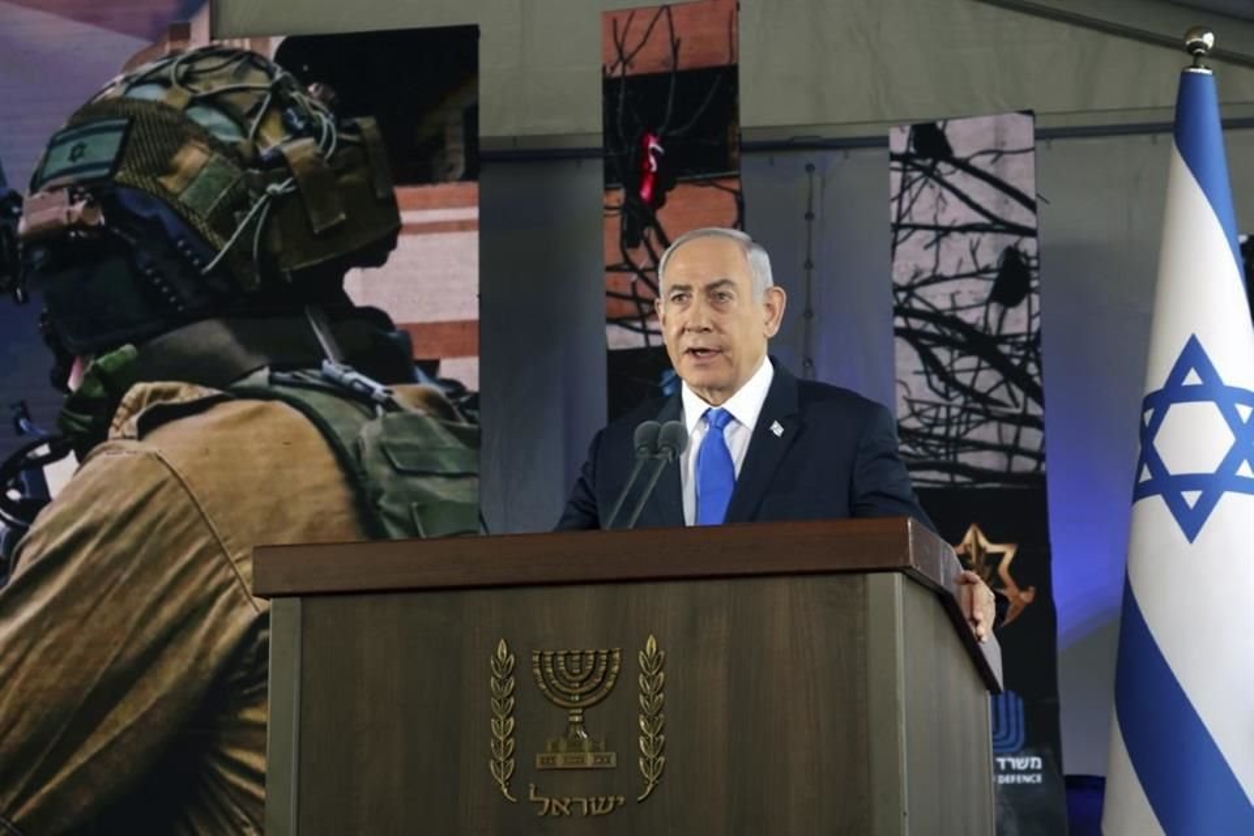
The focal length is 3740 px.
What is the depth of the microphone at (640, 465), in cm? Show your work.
Edges: (646, 421), (613, 527)
True size across the view ≈ 13.6 cm
Size in the image = √((646 − 613)² + (527 − 421)²) = 111 px
Depth = focal length × true size / size in the image = 3740 × 13.6 / 111 = 458.2 cm
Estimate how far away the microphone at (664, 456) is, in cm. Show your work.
Edges: (672, 421), (635, 527)
True size across the view ≈ 13.6 cm
Size in the image = √((672 − 635)² + (527 − 421)²) = 112 px
Depth = focal length × true size / size in the image = 3740 × 13.6 / 112 = 454.1 cm
